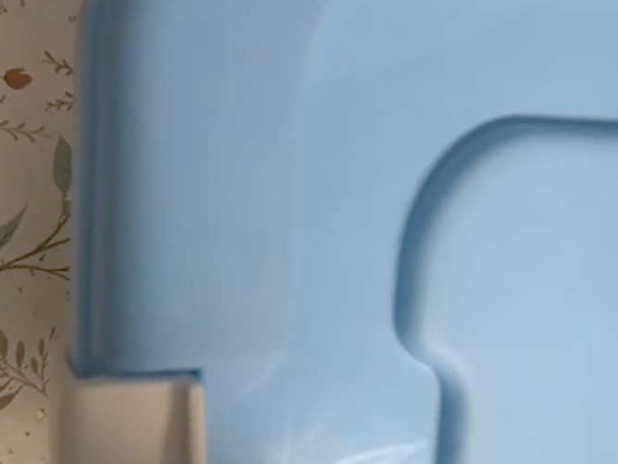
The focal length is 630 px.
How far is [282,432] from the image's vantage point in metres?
0.09

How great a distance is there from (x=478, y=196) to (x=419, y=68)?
2.1cm

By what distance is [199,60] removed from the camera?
7.7 centimetres

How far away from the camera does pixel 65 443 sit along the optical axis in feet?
0.25

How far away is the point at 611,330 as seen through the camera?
0.12 m

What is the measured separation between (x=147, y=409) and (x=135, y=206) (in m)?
0.02

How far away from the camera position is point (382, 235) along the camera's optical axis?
0.10m

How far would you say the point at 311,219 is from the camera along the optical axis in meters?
0.09

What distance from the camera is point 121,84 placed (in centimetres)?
7.5

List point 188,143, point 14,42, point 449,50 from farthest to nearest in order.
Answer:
1. point 14,42
2. point 449,50
3. point 188,143

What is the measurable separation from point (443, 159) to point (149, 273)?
48mm

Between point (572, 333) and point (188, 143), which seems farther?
point (572, 333)

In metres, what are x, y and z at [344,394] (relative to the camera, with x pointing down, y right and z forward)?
(0.023, 0.004, 0.096)

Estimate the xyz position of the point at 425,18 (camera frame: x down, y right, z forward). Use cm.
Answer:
(-2.7, 1.5, 9.6)

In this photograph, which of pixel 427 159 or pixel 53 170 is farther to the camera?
pixel 53 170

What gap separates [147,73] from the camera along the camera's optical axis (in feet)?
0.25

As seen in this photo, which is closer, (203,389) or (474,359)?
(203,389)

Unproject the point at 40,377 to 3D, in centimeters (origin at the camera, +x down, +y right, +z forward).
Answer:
(5.6, -11.0, 23.6)

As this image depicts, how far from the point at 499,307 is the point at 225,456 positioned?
0.05 meters

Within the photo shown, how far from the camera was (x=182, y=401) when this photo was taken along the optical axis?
0.08 meters

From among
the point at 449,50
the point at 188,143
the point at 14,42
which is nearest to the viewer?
the point at 188,143

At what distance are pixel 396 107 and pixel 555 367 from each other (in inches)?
1.96
